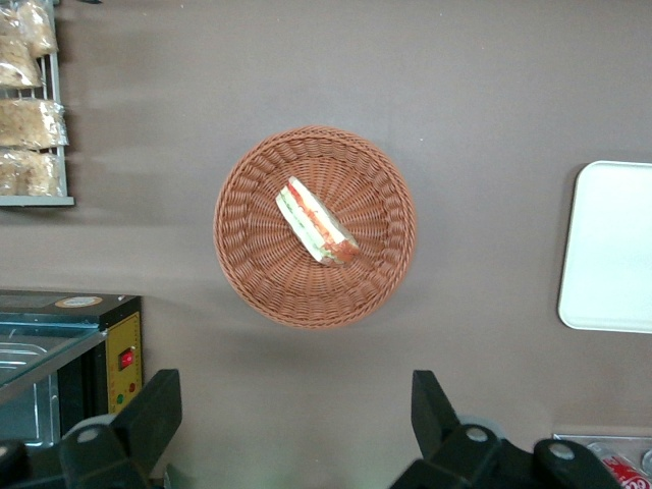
Prompt: Could you tell me the width of the round reddish-brown wicker basket seen at 248,275? Round it.
Response: About 11 inches.

Prompt: Depth-wise, the sandwich seen at 317,222 or the round reddish-brown wicker basket seen at 248,275: which comes first?
Response: The sandwich is the nearer one.

Prompt: The sandwich seen at 317,222 to the cream tray seen at 611,245, how far? Round it.
Response: Looks like 19 inches.

